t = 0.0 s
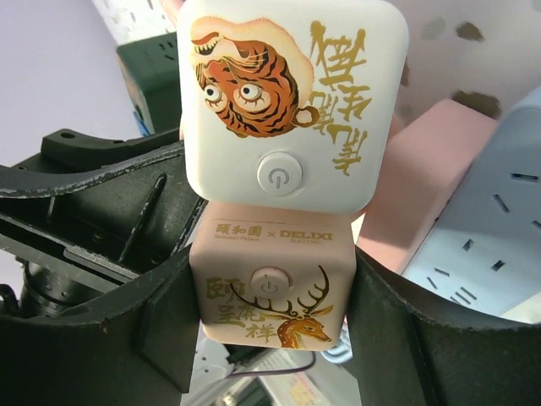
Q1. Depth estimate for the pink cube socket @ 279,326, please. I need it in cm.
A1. 11.8 cm

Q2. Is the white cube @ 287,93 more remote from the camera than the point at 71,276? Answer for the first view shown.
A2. No

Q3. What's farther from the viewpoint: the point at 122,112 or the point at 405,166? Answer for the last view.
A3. The point at 122,112

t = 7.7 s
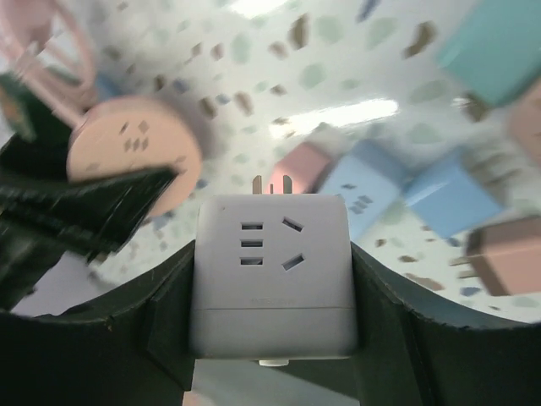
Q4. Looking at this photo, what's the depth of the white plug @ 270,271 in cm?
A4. 11.5 cm

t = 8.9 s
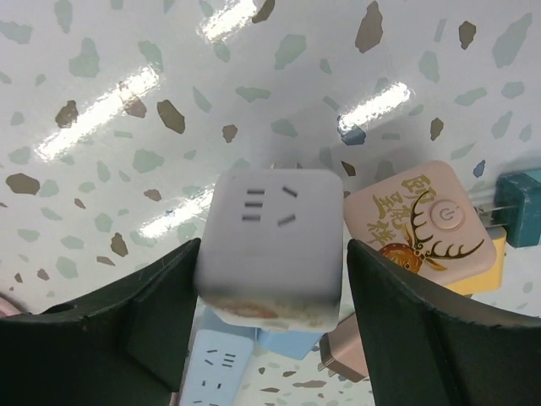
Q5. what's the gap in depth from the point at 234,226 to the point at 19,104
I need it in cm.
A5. 5.4 cm

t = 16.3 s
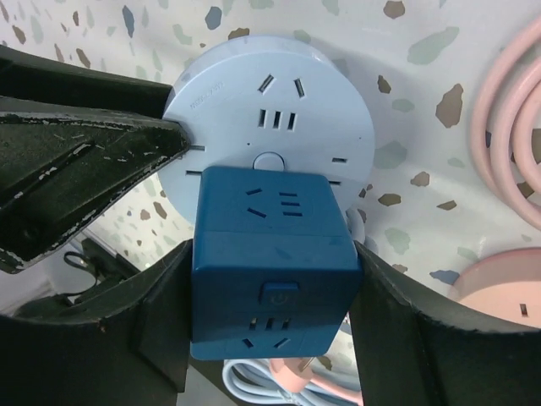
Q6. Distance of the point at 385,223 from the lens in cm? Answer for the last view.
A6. 21.3 cm

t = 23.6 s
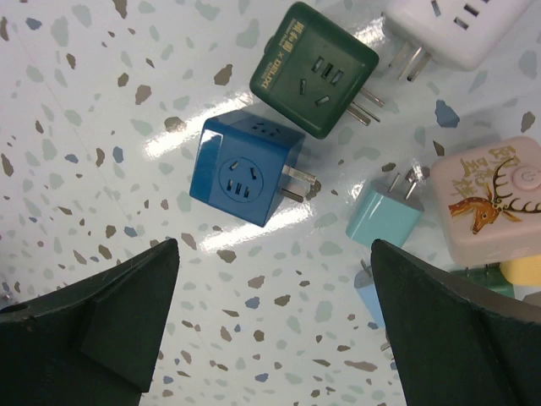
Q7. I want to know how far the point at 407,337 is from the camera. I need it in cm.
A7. 10.9 cm

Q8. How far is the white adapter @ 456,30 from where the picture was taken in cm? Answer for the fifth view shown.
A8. 15.9 cm

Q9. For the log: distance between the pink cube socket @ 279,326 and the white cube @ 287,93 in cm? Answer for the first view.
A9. 7.9 cm

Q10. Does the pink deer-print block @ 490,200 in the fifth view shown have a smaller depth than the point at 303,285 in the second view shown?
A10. No

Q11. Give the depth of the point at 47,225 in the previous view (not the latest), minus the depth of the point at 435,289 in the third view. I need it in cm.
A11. 4.1 cm

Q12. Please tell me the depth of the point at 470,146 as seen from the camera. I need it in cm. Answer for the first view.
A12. 12.1 cm

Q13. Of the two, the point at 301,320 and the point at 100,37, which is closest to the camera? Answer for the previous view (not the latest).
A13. The point at 301,320

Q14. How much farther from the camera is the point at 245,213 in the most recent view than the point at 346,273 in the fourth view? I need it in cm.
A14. 11.4 cm

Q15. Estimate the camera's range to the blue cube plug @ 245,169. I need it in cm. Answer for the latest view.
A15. 21.5 cm

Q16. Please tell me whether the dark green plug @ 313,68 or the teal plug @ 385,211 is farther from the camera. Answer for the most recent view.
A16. The teal plug

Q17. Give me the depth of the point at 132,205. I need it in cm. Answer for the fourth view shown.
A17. 38.0 cm

